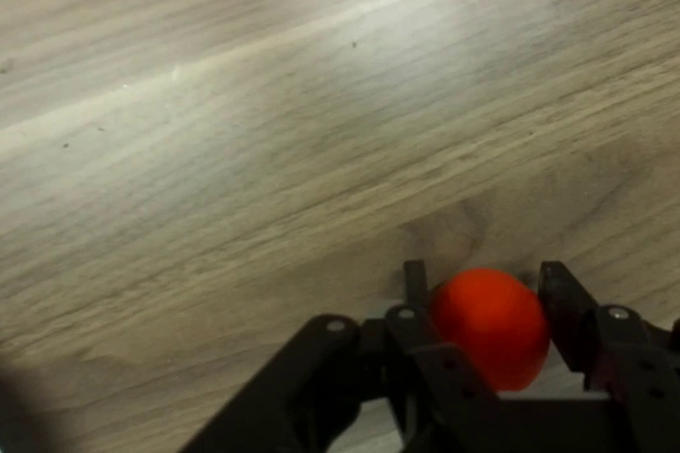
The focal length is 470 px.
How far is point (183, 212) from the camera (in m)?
0.17
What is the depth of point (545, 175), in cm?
17.8
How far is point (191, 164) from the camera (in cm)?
16.8
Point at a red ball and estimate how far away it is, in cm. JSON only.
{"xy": [487, 308], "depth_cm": 15.0}
